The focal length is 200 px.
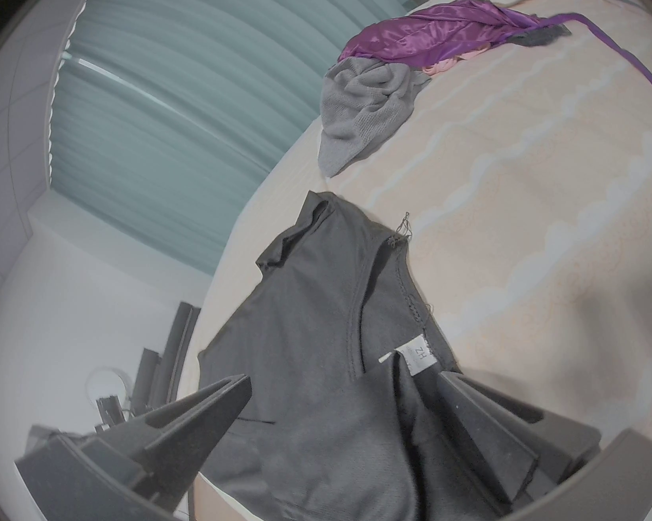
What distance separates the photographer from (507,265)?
0.086 meters

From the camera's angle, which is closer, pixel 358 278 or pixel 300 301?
pixel 358 278

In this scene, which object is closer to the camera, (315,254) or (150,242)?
(315,254)

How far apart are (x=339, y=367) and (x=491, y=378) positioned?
10.4 cm

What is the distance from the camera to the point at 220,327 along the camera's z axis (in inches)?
17.74

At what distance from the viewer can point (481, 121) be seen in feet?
0.455

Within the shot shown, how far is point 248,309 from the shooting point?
341 millimetres

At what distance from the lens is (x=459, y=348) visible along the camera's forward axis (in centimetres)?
8.9

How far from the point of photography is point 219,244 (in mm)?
2159

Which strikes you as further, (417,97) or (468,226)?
(417,97)

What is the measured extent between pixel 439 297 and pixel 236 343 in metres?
0.323

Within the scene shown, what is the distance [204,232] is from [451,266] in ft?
7.773

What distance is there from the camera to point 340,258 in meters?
0.206

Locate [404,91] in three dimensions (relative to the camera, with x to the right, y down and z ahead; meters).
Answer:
(0.116, -0.264, 0.252)

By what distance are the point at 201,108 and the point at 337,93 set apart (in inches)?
60.89

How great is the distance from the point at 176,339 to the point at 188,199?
56.12 inches

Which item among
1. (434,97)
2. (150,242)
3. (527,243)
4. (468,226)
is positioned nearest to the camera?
(527,243)

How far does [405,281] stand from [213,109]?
1.745m

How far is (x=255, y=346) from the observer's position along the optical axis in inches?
10.31

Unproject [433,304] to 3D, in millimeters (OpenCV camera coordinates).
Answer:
(66, 27, 114)

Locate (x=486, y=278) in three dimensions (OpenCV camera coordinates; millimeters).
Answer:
(88, 9, 93)

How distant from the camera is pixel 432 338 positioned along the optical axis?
103mm

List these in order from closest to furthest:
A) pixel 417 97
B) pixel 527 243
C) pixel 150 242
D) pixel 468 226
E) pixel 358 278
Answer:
pixel 527 243 → pixel 468 226 → pixel 358 278 → pixel 417 97 → pixel 150 242
